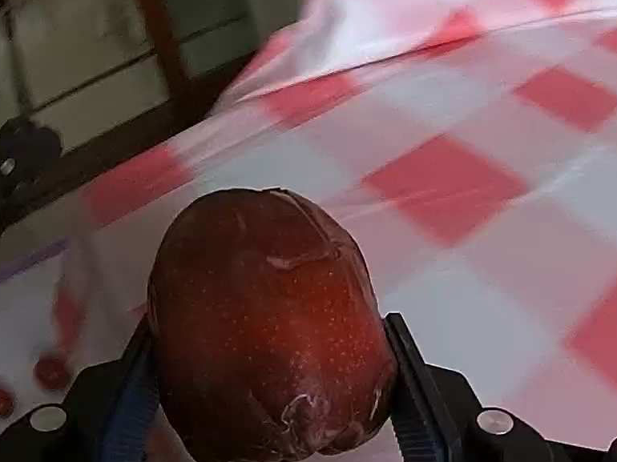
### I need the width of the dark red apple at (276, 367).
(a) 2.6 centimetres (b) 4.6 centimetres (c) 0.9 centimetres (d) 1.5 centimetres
b

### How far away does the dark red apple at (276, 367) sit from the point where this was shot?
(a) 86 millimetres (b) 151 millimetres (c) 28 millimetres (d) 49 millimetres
a

